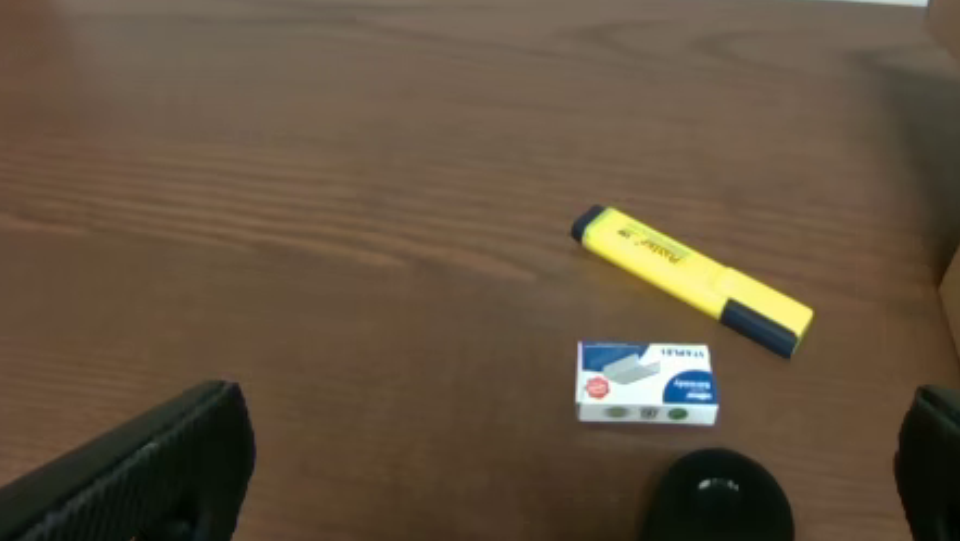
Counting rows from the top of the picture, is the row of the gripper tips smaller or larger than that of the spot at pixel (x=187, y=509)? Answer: smaller
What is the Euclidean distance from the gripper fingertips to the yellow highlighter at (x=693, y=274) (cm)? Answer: 22.8 centimeters
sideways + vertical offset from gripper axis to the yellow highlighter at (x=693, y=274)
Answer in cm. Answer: right by 5.6 centimeters; down by 10.8 centimeters
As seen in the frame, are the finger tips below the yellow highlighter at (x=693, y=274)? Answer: yes
